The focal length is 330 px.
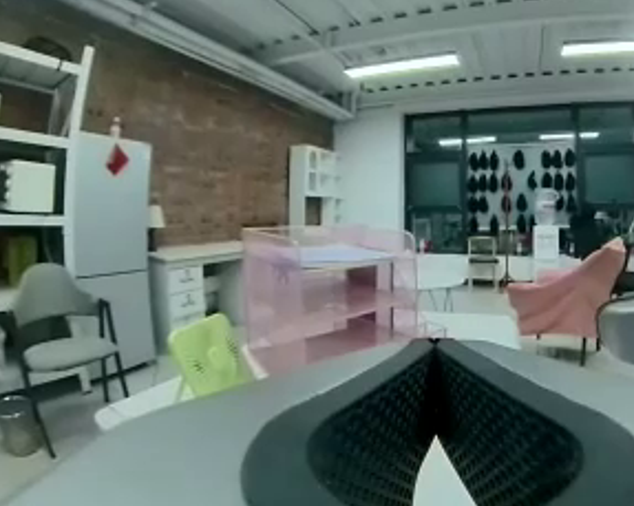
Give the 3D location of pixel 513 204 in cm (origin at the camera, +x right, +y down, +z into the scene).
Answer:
(265.0, -59.0, 400.3)

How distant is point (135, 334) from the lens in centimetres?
239.7

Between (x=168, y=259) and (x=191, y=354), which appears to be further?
(x=168, y=259)

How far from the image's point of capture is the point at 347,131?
202.17 inches

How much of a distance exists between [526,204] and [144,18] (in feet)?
15.578

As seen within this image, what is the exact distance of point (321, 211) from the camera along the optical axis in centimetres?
504.9

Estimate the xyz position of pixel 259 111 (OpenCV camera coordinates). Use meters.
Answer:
(-0.768, -1.682, 3.978)

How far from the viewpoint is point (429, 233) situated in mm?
4750

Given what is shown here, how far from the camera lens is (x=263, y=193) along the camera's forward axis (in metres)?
4.214

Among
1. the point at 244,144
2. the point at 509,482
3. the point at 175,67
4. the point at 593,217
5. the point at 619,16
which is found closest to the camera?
the point at 509,482

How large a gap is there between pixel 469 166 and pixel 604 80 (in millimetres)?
2296

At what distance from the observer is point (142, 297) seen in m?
2.428

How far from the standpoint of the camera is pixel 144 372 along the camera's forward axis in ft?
7.966

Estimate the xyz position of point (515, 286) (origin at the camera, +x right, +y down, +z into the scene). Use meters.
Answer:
(1.261, 0.269, 1.947)

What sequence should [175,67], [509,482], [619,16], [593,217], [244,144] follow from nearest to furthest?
[509,482] < [619,16] < [593,217] < [175,67] < [244,144]

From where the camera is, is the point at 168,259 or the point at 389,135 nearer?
the point at 168,259

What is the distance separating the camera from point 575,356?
6.583ft

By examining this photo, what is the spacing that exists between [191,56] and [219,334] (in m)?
3.268

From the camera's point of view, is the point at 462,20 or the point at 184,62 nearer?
the point at 462,20

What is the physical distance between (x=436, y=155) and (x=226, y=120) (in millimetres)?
2905

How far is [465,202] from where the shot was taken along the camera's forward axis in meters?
4.379

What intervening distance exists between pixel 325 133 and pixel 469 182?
7.871 ft

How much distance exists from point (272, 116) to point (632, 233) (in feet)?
16.430
